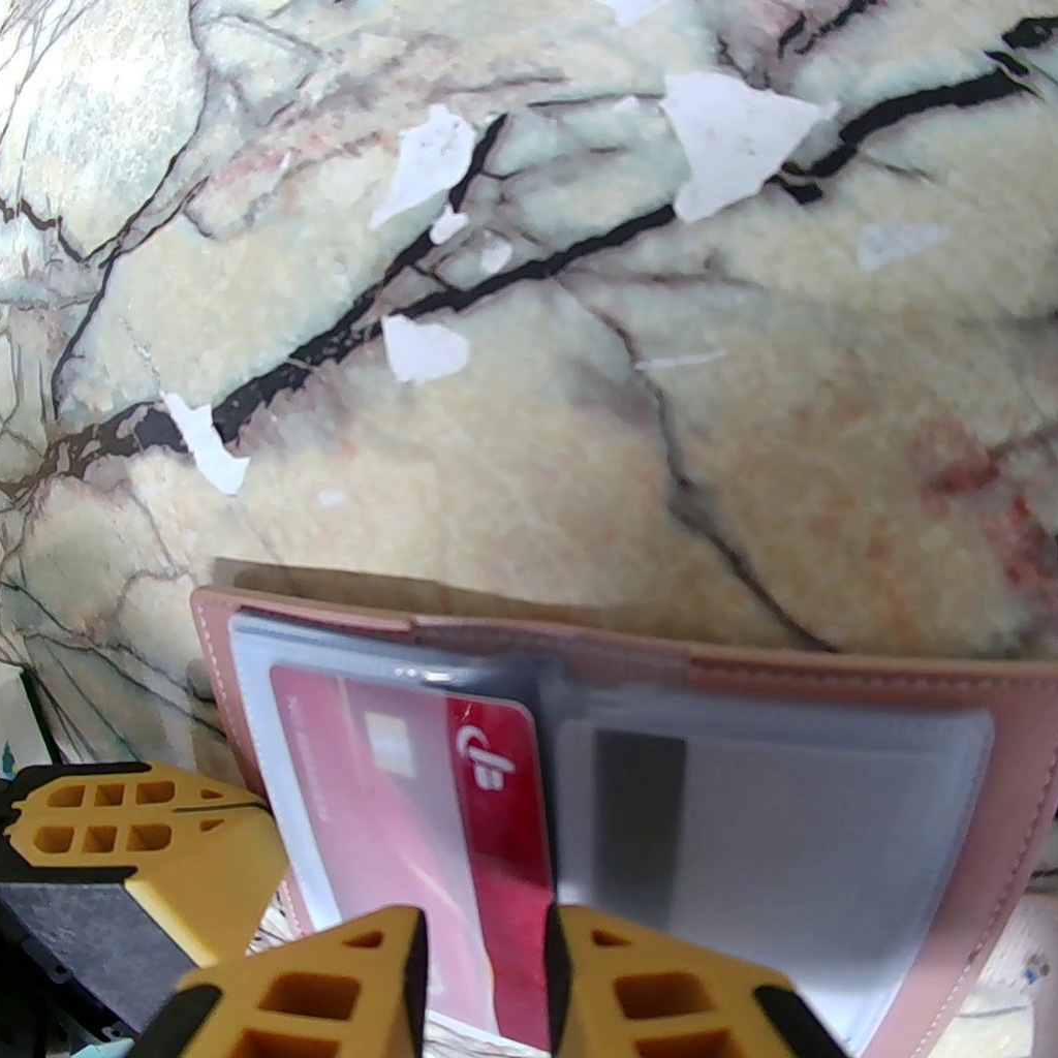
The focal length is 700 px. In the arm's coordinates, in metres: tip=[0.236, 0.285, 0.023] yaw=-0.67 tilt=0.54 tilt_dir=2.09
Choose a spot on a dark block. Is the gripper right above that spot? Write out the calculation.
Dark block: at (638, 817)
Spot straight below the gripper: (540, 840)
Offset right in the image ≈ 0.014 m
Offset up in the image ≈ 0.008 m
Image right, in the arm's axes = (cos(yaw), sin(yaw)) = (cos(-0.67), sin(-0.67)) = (0.784, -0.621)
Image up, in the arm's axes = (-sin(yaw), cos(yaw)) = (0.621, 0.784)
Move = offset right × image right + offset up × image up = 0.014 × (0.784, -0.621) + 0.008 × (0.621, 0.784) = (0.016, -0.002) m
Goal = tip + move = (0.236, 0.285) + (0.016, -0.002) = (0.252, 0.283) m
Length of the move = √(0.016² + (-0.002)²) = 0.016 m
Lined up (within 0.02 m)? 0.016 < 0.02, so yes
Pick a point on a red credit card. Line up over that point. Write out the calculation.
Red credit card: at (475, 827)
Spot straight below the gripper: (540, 840)
Offset right in the image ≈ -0.011 m
Offset up in the image ≈ -0.002 m
Image right, in the arm's axes = (cos(yaw), sin(yaw)) = (cos(-0.67), sin(-0.67)) = (0.784, -0.621)
Image up, in the arm's axes = (-sin(yaw), cos(yaw)) = (0.621, 0.784)
Move = offset right × image right + offset up × image up = -0.011 × (0.784, -0.621) + (-0.002) × (0.621, 0.784) = (-0.010, 0.005) m
Goal = tip + move = (0.236, 0.285) + (-0.010, 0.005) = (0.226, 0.290) m
Length of the move = √((-0.010)² + 0.005²) = 0.011 m
Lined up to begin with (within 0.02 m)? 0.011 < 0.02, so yes
